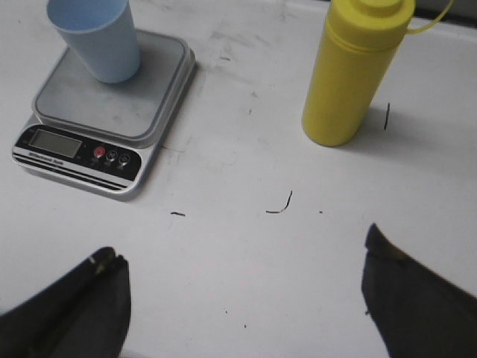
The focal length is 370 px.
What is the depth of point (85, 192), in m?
0.394
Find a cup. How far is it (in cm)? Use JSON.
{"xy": [115, 61], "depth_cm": 37.4}
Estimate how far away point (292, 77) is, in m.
0.457
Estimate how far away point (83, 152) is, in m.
0.390
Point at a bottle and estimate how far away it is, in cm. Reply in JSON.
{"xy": [365, 30], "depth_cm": 26.7}
